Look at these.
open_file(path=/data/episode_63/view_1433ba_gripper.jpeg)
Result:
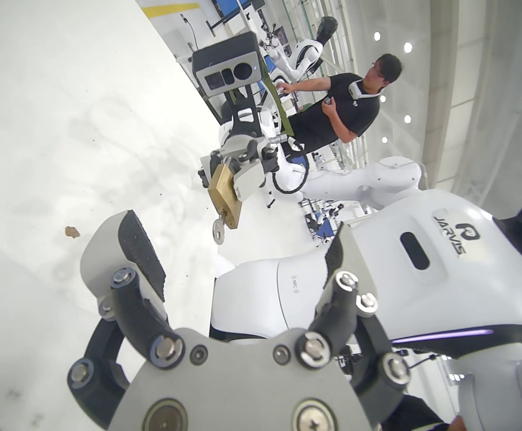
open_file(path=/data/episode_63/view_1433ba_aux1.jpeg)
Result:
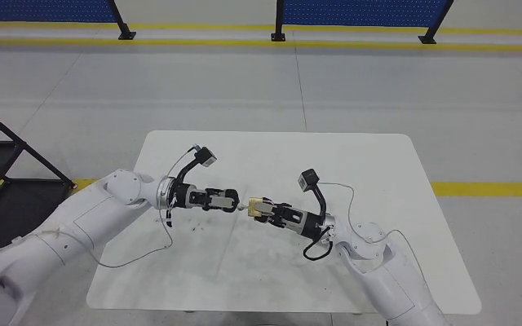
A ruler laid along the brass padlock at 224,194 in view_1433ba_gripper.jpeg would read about 5.0cm.
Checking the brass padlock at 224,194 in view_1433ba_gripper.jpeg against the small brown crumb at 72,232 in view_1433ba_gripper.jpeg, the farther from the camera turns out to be the small brown crumb.
